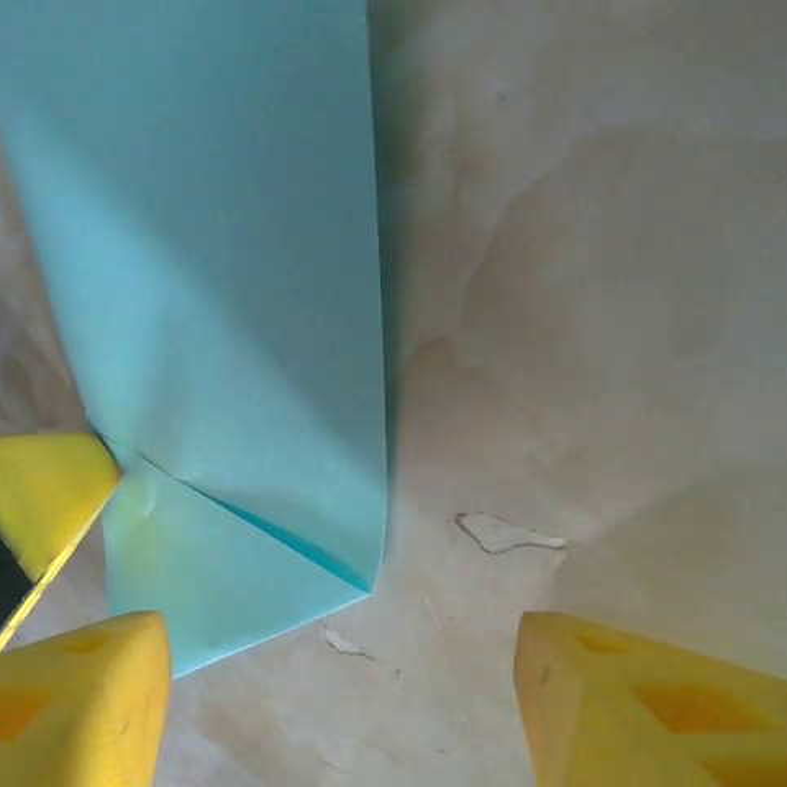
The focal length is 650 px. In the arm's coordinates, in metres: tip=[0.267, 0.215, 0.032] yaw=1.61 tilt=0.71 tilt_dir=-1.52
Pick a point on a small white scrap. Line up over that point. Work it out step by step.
Small white scrap: pixel (497, 536)
Where the gripper would land: (428, 566)
Error right in the image ~ 0.011 m
Error up in the image ~ 0.012 m
Image right, in the arm's axes = (cos(yaw), sin(yaw)) = (cos(1.61), sin(1.61)) = (-0.039, 0.999)
Image up, in the arm's axes = (-sin(yaw), cos(yaw)) = (-0.999, -0.039)
Move = error right * image right + error up * image up = 0.011 * (-0.039, 0.999) + 0.012 * (-0.999, -0.039) = (-0.012, 0.011) m
New position = tip + move = (0.267, 0.215) + (-0.012, 0.011) = (0.255, 0.226) m
Distance to move = sqrt((-0.012)**2 + 0.011**2) = 0.016 m
Lined up already (within 0.02 m)? 0.016 < 0.02, so yes
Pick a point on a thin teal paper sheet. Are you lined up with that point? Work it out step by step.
Thin teal paper sheet: pixel (187, 140)
Where the gripper would land: (428, 566)
Error right in the image ~ -0.052 m
Error up in the image ~ 0.064 m
Image right, in the arm's axes = (cos(yaw), sin(yaw)) = (cos(1.61), sin(1.61)) = (-0.039, 0.999)
Image up, in the arm's axes = (-sin(yaw), cos(yaw)) = (-0.999, -0.039)
Move = error right * image right + error up * image up = -0.052 * (-0.039, 0.999) + 0.064 * (-0.999, -0.039) = (-0.062, -0.054) m
New position = tip + move = (0.267, 0.215) + (-0.062, -0.054) = (0.205, 0.161) m
Distance to move = sqrt((-0.062)**2 + (-0.054)**2) = 0.082 m
Lined up (within 0.02 m)? 0.082 >= 0.02, so no
